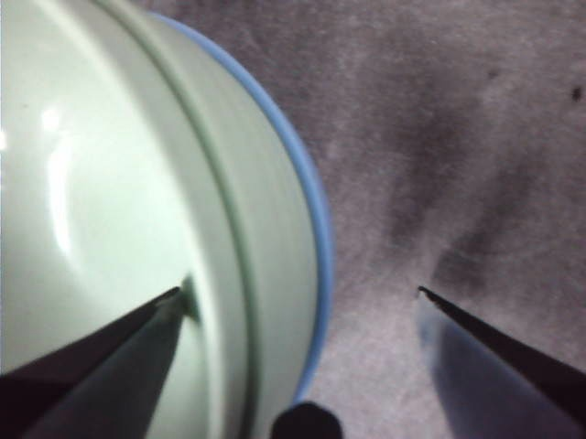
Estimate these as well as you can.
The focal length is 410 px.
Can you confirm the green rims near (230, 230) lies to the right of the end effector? no
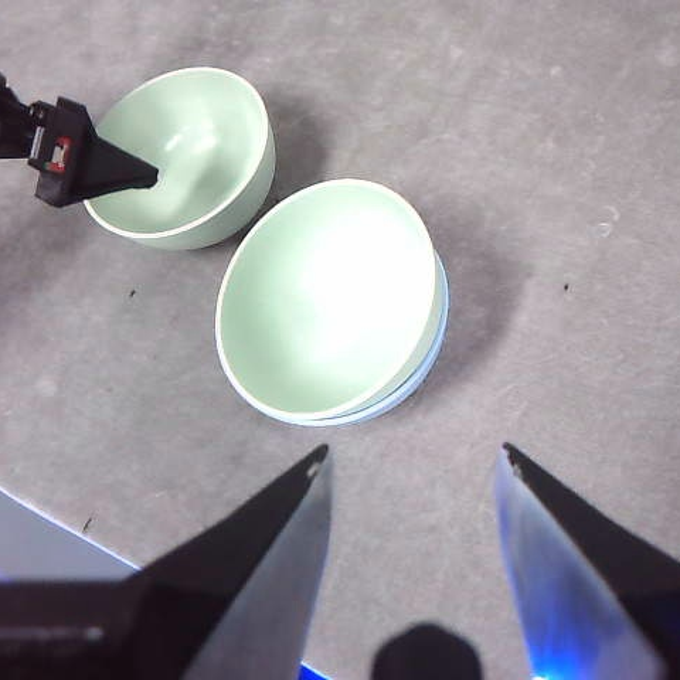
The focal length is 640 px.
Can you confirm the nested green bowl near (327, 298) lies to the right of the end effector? no
